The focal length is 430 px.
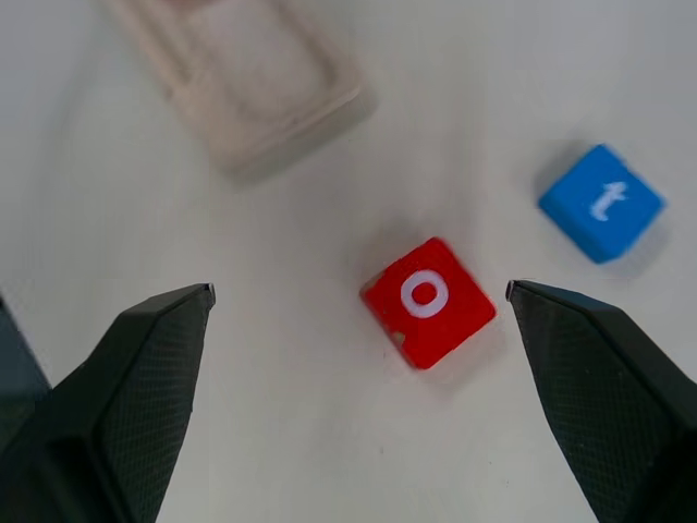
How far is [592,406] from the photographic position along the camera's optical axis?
0.232 feet

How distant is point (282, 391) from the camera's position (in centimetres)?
16.6

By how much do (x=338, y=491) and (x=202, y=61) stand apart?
194 millimetres

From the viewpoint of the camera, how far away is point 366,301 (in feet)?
0.572

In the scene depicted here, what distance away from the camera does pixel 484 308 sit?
0.152 m

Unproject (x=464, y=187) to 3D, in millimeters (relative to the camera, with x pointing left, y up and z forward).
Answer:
(-54, 32, 188)

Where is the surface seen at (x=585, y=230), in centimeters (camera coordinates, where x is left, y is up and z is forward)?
(-9.5, 1.2, 16.6)

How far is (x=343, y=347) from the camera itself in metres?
0.171

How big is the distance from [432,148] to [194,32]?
126 millimetres

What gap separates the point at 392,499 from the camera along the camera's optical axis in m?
0.159

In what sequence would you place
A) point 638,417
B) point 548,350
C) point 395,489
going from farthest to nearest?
point 395,489 > point 548,350 > point 638,417

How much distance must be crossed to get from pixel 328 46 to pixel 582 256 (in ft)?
0.488

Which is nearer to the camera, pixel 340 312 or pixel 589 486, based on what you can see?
pixel 589 486

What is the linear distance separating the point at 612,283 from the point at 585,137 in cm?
6.9

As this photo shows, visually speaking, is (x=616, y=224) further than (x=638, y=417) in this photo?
Yes

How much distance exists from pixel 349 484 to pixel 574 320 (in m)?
0.116

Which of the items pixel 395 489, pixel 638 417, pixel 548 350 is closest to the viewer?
pixel 638 417

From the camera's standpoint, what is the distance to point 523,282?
0.339 ft

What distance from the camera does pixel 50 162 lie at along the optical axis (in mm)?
192

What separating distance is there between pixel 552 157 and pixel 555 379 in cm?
13.9

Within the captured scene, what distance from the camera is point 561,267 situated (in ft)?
0.583

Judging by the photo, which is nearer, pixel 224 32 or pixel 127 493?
pixel 127 493

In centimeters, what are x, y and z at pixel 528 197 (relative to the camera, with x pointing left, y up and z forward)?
(-8.2, 2.8, 18.7)
